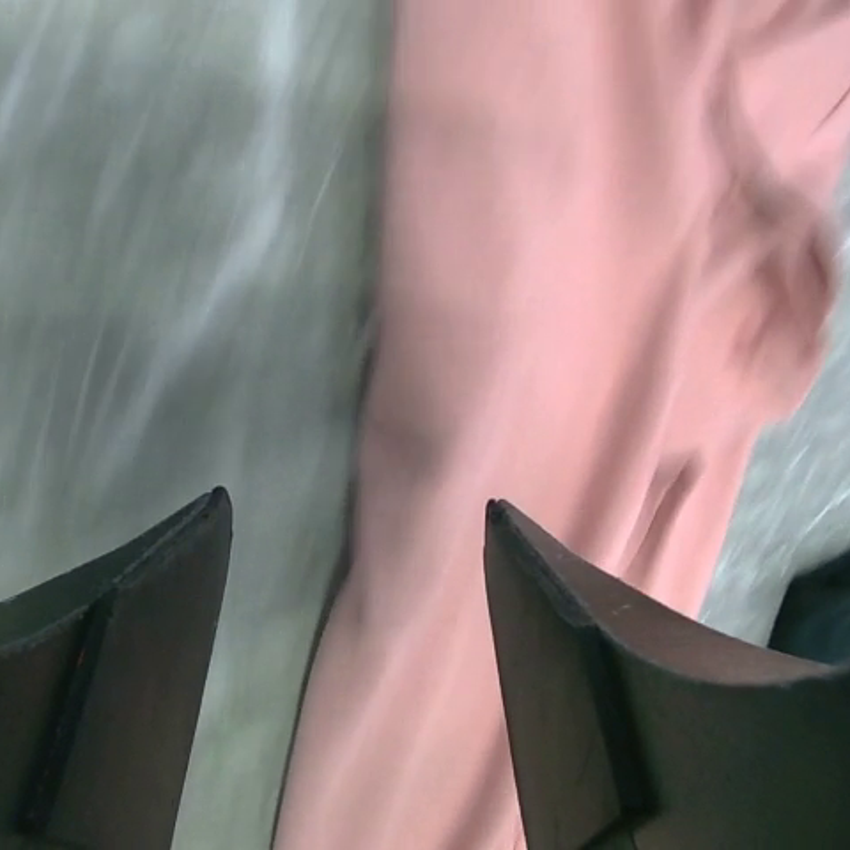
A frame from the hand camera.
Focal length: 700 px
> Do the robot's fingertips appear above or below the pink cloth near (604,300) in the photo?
below
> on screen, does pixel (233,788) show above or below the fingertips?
below
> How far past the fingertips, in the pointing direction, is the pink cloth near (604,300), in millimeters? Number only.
96
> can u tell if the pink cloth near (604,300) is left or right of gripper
right
